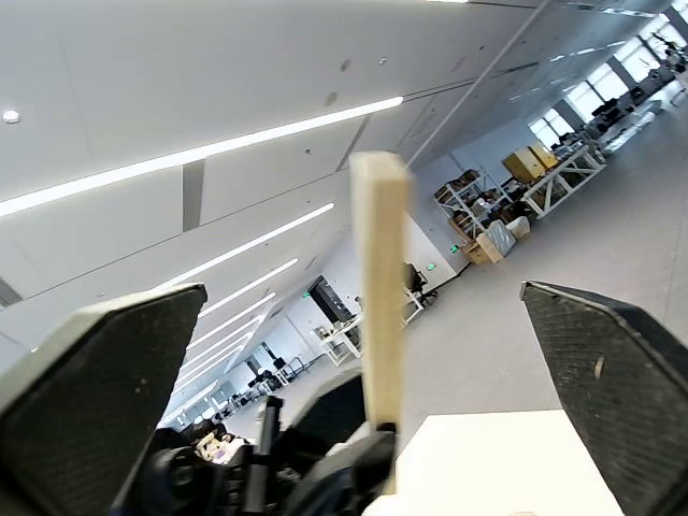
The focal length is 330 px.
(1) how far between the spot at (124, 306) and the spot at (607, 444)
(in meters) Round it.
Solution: 0.10 m
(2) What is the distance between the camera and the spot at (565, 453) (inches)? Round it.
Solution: 18 in
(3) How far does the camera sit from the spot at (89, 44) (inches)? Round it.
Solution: 56 in
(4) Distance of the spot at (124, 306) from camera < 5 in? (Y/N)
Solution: Y
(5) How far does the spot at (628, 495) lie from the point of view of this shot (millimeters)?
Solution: 61 mm
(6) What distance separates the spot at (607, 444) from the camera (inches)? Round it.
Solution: 3 in
